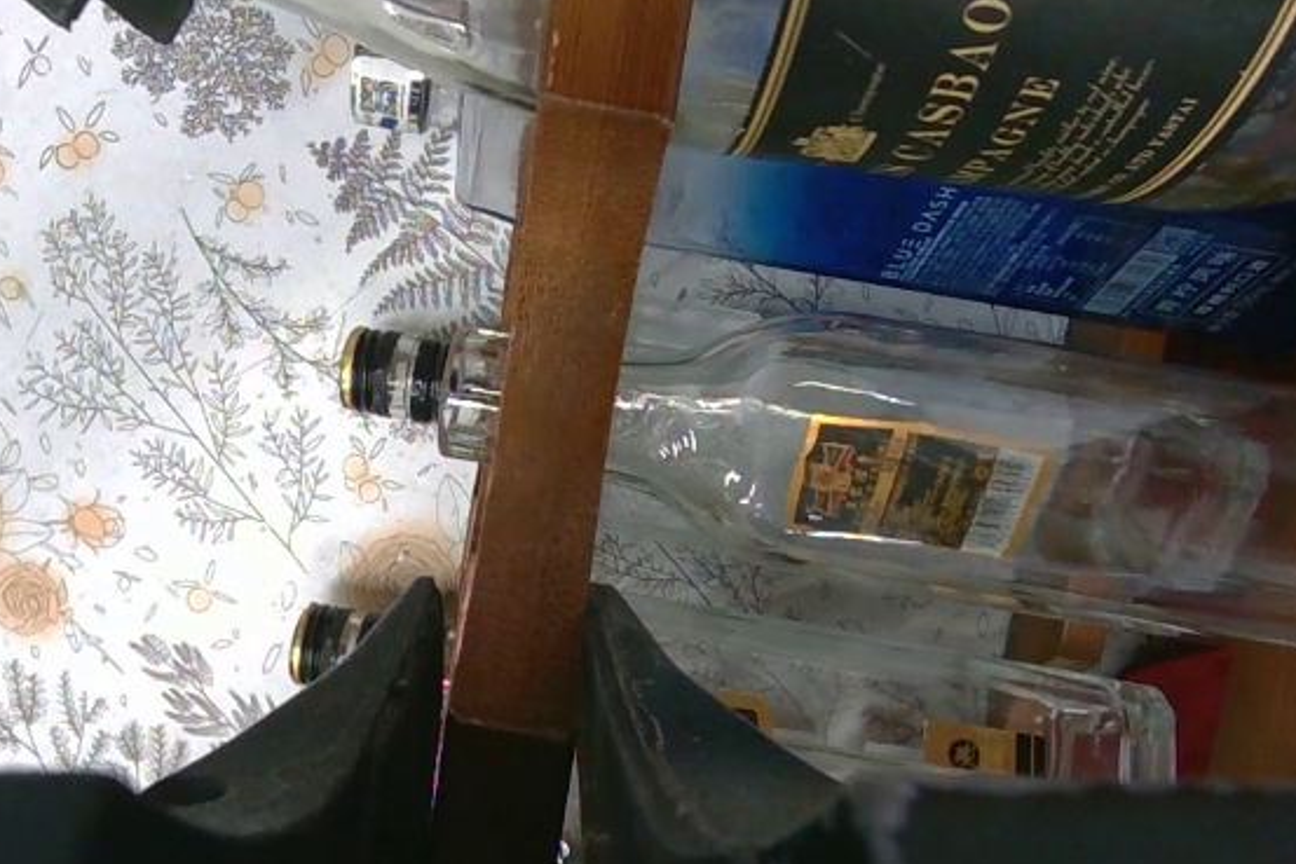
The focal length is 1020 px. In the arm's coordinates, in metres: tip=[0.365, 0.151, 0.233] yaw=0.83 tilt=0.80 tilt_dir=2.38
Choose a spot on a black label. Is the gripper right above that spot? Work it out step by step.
Black label: at (1034, 19)
Spot straight below the gripper: (510, 601)
Error right in the image ≈ 0.085 m
Error up in the image ≈ 0.090 m
Image right, in the arm's axes = (cos(yaw), sin(yaw)) = (cos(0.83), sin(0.83)) = (0.675, 0.738)
Image up, in the arm's axes = (-sin(yaw), cos(yaw)) = (-0.738, 0.675)
Move = error right · image right + error up · image up = 0.085 · (0.675, 0.738) + 0.090 · (-0.738, 0.675) = (-0.009, 0.123) m
Goal = tip + move = (0.365, 0.151) + (-0.009, 0.123) = (0.356, 0.274) m
Distance to move = √((-0.009)² + 0.123²) = 0.123 m
Lined up (within 0.02 m)? 0.123 ≥ 0.02, so no
